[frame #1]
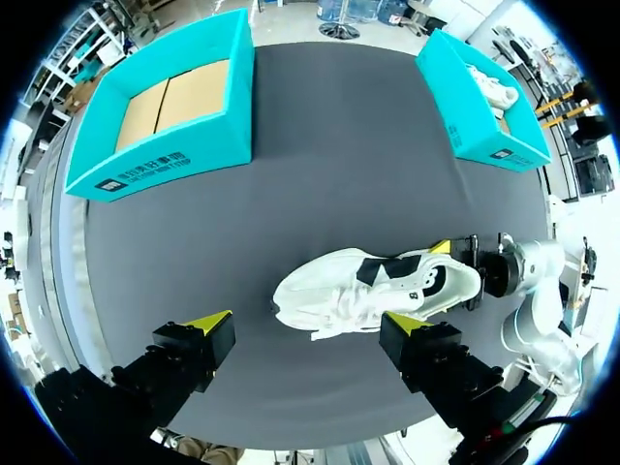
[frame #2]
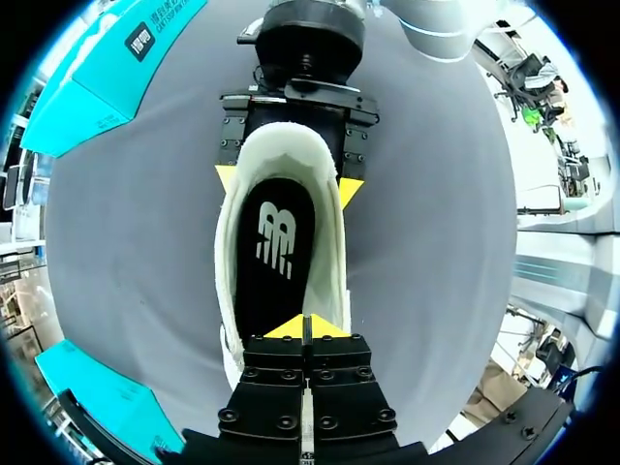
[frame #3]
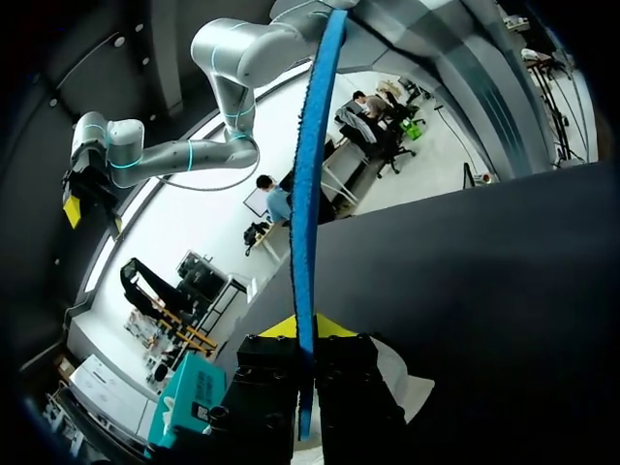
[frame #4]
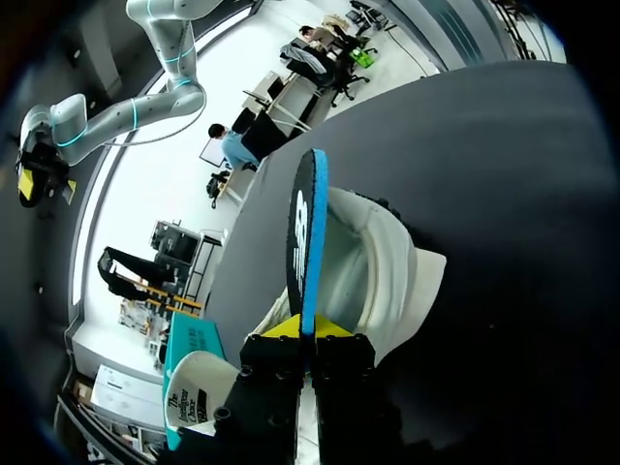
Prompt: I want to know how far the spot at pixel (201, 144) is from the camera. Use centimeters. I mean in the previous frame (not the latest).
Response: 51.5 centimetres

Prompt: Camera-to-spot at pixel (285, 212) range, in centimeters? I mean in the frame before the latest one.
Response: 238.8 centimetres

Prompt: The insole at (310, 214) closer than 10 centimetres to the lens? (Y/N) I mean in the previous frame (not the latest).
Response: Y

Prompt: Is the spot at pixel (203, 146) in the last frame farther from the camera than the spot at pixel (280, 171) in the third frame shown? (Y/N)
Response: N

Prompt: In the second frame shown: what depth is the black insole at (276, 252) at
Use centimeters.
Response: 15.5 centimetres

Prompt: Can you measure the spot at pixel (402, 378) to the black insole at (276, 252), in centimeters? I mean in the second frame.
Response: 25.8 centimetres

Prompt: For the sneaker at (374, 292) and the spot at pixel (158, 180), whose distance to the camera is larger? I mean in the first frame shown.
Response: the spot at pixel (158, 180)

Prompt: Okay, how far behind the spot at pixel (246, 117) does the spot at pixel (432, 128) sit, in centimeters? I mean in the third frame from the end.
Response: 6.7 centimetres

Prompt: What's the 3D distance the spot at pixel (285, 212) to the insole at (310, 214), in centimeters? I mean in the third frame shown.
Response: 236.6 centimetres

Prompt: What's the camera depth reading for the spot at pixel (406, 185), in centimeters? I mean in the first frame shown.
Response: 31.6 centimetres

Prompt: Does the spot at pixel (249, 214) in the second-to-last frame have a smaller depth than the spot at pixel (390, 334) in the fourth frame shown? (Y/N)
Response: N

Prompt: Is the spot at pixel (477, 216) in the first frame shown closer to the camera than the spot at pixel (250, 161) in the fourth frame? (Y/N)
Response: Y

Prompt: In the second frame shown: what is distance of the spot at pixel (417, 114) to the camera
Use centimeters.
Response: 20.7 centimetres

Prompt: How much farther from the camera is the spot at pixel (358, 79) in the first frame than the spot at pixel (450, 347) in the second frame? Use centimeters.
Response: 8.7 centimetres

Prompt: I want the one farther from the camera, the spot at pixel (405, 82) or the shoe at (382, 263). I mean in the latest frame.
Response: the spot at pixel (405, 82)

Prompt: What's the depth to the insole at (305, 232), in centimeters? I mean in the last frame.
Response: 9.9 centimetres

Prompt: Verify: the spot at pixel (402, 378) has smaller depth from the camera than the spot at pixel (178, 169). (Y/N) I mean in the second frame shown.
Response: N

